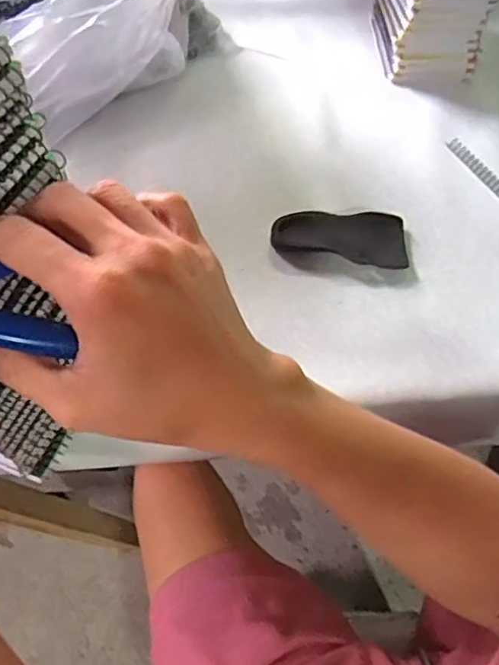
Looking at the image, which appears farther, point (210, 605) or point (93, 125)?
point (93, 125)

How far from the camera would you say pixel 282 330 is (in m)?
0.486

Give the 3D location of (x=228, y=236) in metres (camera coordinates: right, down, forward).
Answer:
(-0.018, -0.087, 0.527)

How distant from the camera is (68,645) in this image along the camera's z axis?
40.49 inches

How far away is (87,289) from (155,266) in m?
0.026

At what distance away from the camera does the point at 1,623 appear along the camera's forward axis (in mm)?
1010

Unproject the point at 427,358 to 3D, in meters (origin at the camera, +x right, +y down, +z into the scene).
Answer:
(0.139, 0.019, 0.465)

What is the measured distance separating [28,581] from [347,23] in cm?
100.1

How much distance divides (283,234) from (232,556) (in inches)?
11.11

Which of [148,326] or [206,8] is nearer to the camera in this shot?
[148,326]

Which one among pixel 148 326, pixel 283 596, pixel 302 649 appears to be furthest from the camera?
pixel 283 596

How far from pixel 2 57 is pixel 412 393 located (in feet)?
1.142

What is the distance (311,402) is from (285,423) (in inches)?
0.65

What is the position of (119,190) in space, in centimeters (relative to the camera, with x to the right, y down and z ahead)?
(-5.3, -5.8, 23.9)

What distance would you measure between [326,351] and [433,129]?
0.295 metres

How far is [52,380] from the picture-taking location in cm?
21.9

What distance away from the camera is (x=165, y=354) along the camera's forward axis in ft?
0.700

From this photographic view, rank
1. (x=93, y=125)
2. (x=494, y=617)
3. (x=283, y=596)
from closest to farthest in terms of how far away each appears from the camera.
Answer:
1. (x=494, y=617)
2. (x=283, y=596)
3. (x=93, y=125)

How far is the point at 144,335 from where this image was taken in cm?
20.9

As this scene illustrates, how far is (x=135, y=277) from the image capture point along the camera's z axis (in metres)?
0.208

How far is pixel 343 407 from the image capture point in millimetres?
260

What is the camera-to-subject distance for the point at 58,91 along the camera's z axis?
0.485 meters

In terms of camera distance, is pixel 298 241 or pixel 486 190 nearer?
pixel 298 241
